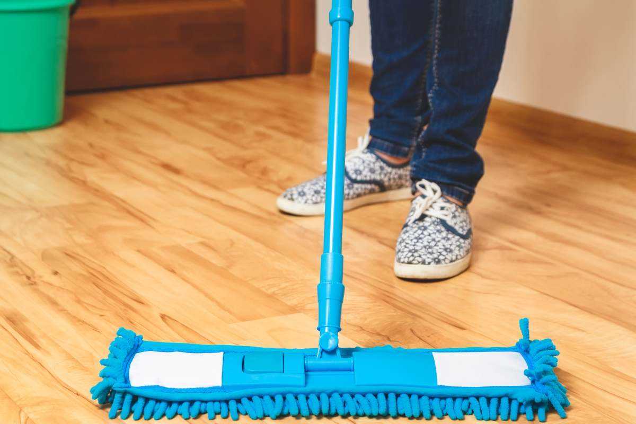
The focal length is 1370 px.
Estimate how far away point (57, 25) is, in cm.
286.0
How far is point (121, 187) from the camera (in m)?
2.445
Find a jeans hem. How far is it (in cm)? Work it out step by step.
Location: (451, 191)
Opposite edges: (413, 183), (473, 196)
Size in pixels = sqrt((473 - 413)^2 + (196 - 183)^2) = 61 px
Physical size ≈ 9.6 cm
Depth = focal length * physical size / size in pixels = 1370 * 9.6 / 61 = 215.6 cm
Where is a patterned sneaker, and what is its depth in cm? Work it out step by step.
Location: (357, 184)
Opposite edges: (276, 203), (409, 169)
Size in pixels = sqrt((409 - 276)^2 + (203 - 169)^2) = 137 px
Physical size ≈ 23.6 cm
Depth = focal length * physical size / size in pixels = 1370 * 23.6 / 137 = 236.0 cm
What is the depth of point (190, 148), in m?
2.742
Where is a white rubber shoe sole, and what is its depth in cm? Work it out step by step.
Location: (347, 203)
Opposite edges: (279, 209), (412, 194)
Size in pixels = sqrt((412 - 279)^2 + (209 - 194)^2) = 134 px
Physical size ≈ 22.9 cm
Depth = focal length * physical size / size in pixels = 1370 * 22.9 / 134 = 234.1 cm
